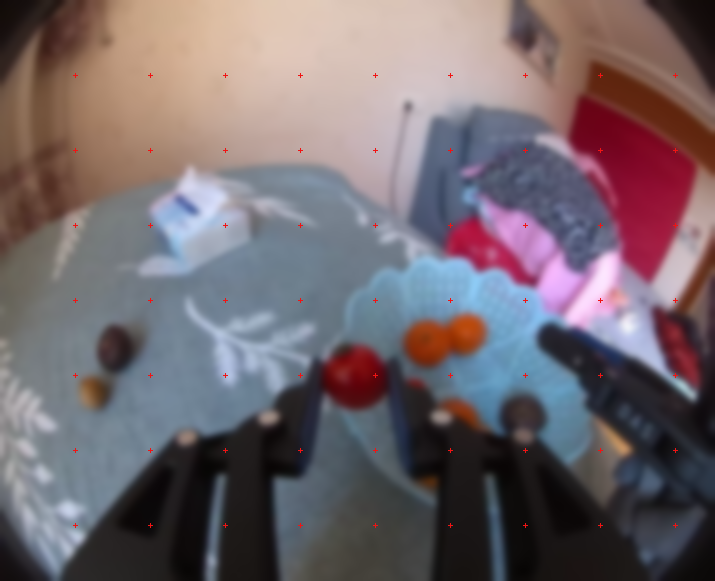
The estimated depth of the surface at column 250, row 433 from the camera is 70 millimetres.
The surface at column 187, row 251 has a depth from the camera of 249 millimetres.
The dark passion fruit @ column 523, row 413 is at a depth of 169 millimetres.
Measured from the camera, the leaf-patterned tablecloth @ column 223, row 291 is 253 millimetres away.
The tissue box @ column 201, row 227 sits 253 millimetres from the camera.
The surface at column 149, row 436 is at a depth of 140 millimetres.
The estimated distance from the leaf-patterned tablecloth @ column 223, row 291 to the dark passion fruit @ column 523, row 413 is 290 millimetres.
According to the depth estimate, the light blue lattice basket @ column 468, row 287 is 253 millimetres from the camera.
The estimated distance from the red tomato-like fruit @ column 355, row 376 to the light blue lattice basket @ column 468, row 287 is 187 millimetres.
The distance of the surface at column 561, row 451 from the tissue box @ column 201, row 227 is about 383 millimetres.
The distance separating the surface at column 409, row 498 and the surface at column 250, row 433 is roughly 140 millimetres.
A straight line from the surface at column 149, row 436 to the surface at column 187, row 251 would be 187 millimetres long.
